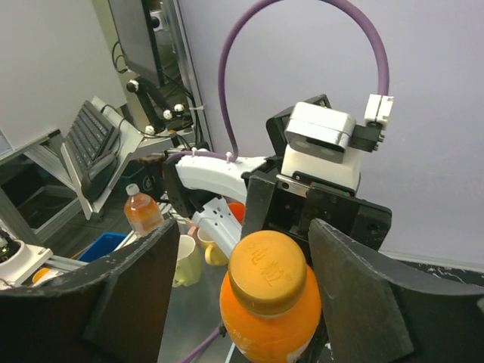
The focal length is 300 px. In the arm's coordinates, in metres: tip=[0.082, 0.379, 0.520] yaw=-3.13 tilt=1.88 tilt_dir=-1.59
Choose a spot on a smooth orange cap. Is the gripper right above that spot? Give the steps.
Smooth orange cap: at (268, 262)
Going straight down, the gripper lands at: (243, 237)
Offset right in the image ≈ 0.011 m
Offset up in the image ≈ -0.014 m
Image right, in the arm's axes = (cos(yaw), sin(yaw)) = (cos(-3.13), sin(-3.13)) = (-1.000, -0.012)
Image up, in the arm's axes = (-sin(yaw), cos(yaw)) = (0.012, -1.000)
Move = offset right × image right + offset up × image up = 0.011 × (-1.000, -0.012) + (-0.014) × (0.012, -1.000) = (-0.011, 0.014) m
Target = tip + move = (0.082, 0.379) + (-0.011, 0.014) = (0.071, 0.393) m
Distance to move = √((-0.011)² + 0.014²) = 0.018 m
Lined up (within 0.02 m)? 0.018 < 0.02, so yes
